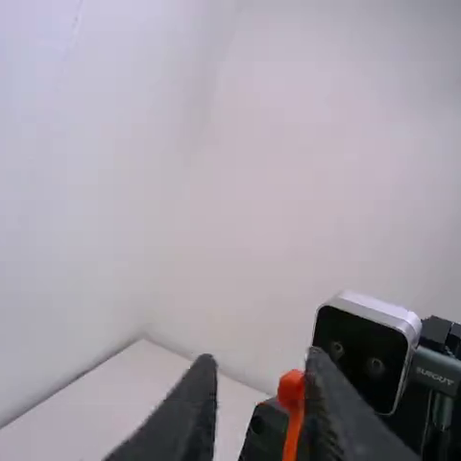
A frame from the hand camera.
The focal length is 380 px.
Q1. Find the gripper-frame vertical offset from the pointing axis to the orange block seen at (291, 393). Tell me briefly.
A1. Estimate: 0.008 m down.

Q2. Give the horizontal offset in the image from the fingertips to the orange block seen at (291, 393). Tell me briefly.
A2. Something like 0.008 m right.

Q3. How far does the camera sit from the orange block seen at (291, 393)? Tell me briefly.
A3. Close to 0.098 m.

